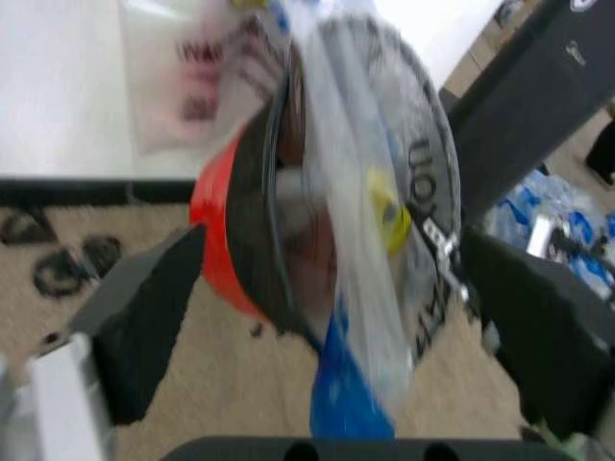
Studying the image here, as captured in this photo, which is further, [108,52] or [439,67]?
[439,67]

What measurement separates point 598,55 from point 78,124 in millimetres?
887

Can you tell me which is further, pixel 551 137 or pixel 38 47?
pixel 551 137

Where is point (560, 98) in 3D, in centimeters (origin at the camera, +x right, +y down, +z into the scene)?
(52.1, -20.6, 63.4)

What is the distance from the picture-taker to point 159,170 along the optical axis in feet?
1.779

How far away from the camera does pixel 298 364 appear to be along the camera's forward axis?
0.597m

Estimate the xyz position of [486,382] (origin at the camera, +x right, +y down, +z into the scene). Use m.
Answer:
(0.469, 0.292, 0.804)

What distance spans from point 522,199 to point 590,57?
501mm

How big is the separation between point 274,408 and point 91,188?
1.348ft

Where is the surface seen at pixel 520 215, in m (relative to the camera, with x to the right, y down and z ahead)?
(0.702, -0.041, 1.014)

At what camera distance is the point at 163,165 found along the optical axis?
1.760 feet

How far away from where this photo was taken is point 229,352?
1.783ft

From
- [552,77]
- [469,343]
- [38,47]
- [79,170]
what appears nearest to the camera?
[38,47]

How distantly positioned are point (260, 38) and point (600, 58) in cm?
63.3

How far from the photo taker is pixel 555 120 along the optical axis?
652 mm

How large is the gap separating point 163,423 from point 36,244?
0.280m

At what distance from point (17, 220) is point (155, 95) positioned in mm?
291

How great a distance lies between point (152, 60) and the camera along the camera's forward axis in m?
0.347

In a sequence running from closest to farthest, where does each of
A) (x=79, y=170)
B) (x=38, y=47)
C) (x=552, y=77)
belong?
(x=38, y=47) → (x=79, y=170) → (x=552, y=77)

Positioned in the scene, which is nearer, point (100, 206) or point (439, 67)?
point (100, 206)

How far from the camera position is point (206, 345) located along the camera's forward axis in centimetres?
53.2

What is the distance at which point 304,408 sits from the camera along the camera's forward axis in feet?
1.859

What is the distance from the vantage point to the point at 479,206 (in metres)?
0.803
